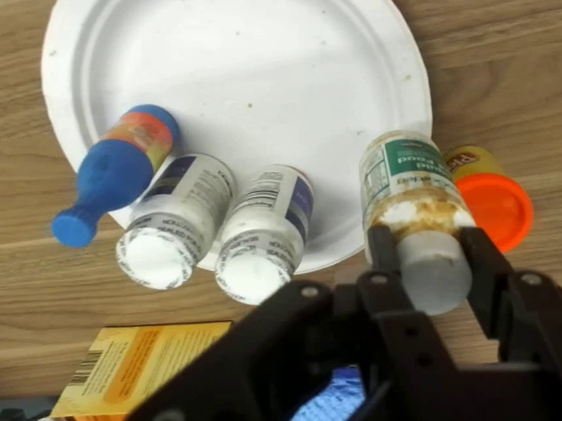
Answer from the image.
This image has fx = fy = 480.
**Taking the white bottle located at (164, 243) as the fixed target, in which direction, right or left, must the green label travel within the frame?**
left

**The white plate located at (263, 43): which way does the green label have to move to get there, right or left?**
left

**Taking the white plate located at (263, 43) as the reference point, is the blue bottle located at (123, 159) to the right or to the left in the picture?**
left

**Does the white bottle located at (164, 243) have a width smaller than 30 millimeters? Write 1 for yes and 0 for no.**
0

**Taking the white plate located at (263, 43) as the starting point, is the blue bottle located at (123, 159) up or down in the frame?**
down

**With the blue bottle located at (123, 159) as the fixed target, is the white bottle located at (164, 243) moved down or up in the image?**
up

